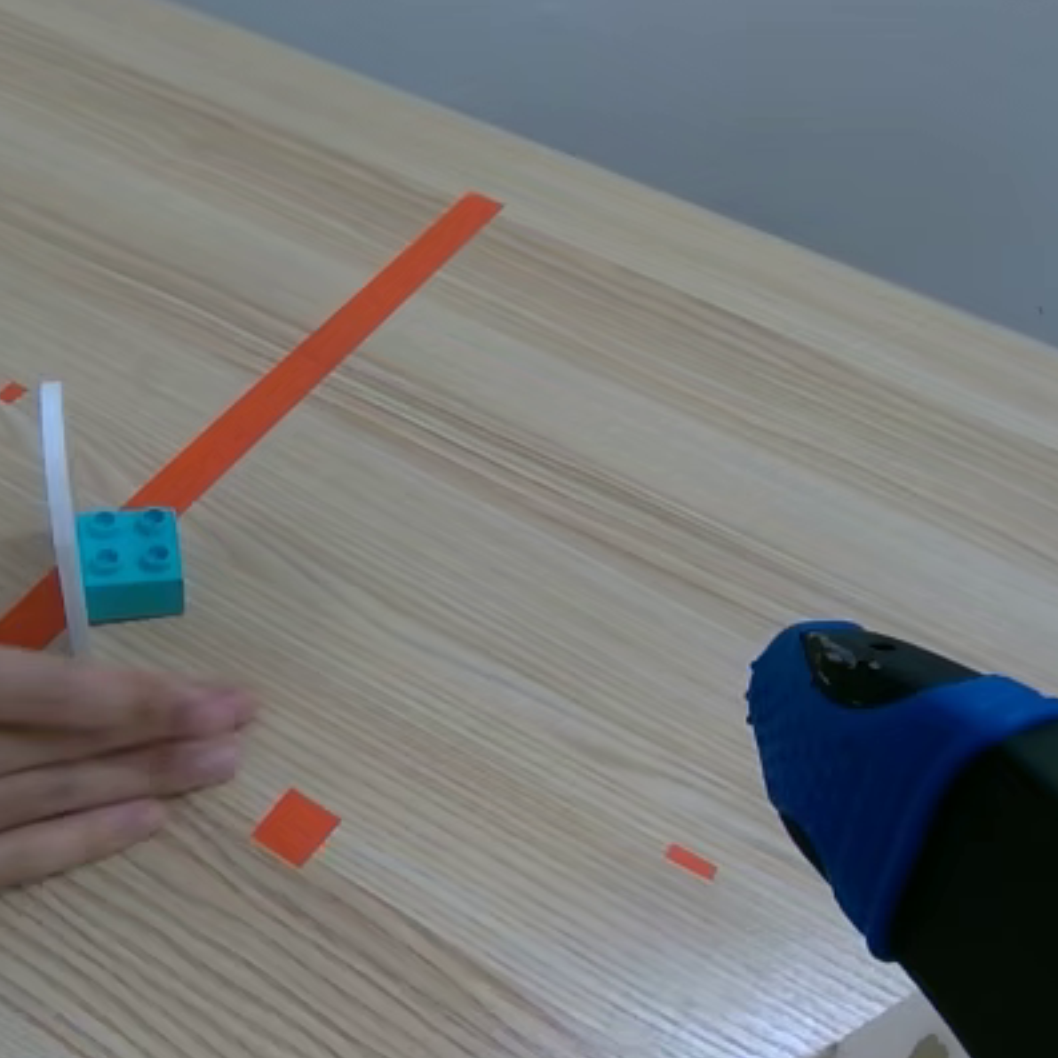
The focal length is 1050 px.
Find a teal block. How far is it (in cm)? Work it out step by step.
Location: (129, 547)
Endpoints: (125, 509), (136, 620)
Size in pixels = √((136 - 125)² + (620 - 509)²) = 112 px
Real size ≈ 3.9 cm
Depth = focal length × real size / size in pixels = 1050 × 3.9 / 112 = 36.6 cm
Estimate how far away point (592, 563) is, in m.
0.382
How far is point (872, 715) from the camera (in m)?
0.091
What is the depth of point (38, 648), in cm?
33.8
